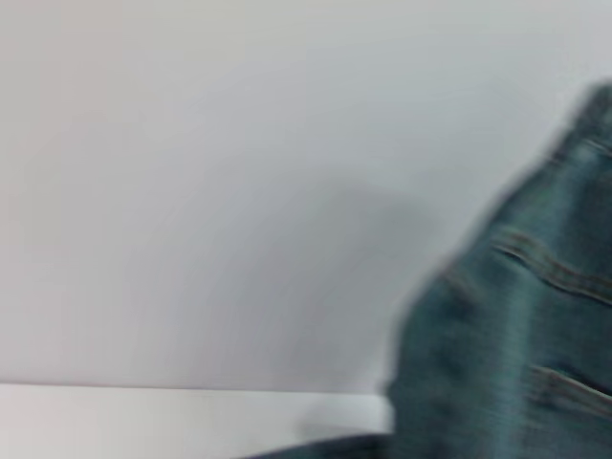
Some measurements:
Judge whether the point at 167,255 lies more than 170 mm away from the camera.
yes
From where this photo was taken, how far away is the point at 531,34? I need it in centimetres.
30.9 cm
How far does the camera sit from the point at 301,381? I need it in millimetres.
425 mm
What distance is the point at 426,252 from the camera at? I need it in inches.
15.7 in
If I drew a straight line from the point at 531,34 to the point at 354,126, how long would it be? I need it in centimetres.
10.3 cm
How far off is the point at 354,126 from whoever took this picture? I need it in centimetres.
32.8 cm
